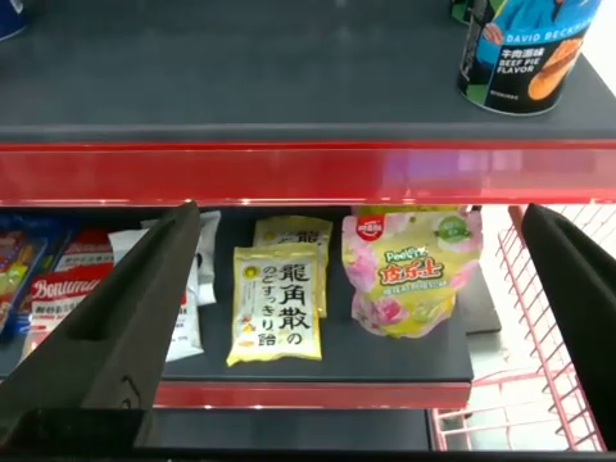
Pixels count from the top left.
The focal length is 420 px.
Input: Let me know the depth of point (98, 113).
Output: 27.4 centimeters
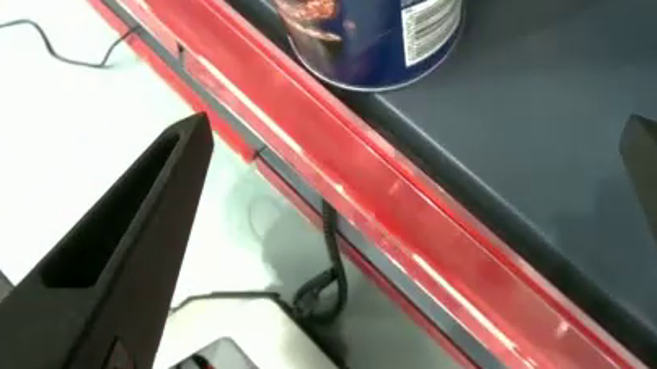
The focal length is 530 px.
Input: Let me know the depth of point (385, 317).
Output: 113.2 centimeters
